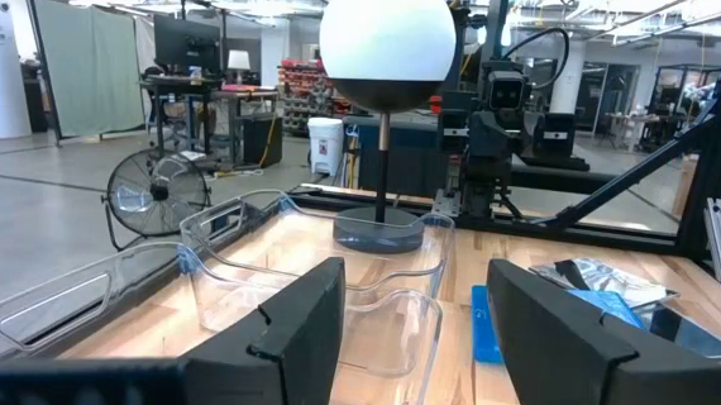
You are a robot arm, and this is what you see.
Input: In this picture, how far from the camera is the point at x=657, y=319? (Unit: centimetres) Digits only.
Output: 40.3
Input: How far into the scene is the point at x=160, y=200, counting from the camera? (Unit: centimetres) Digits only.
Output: 237.6
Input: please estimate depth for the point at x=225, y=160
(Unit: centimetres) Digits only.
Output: 386.8
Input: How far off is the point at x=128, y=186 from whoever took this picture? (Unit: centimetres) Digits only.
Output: 229.5
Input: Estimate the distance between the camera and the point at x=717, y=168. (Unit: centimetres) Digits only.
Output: 57.9
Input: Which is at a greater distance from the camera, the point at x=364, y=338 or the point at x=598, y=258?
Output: point at x=598, y=258
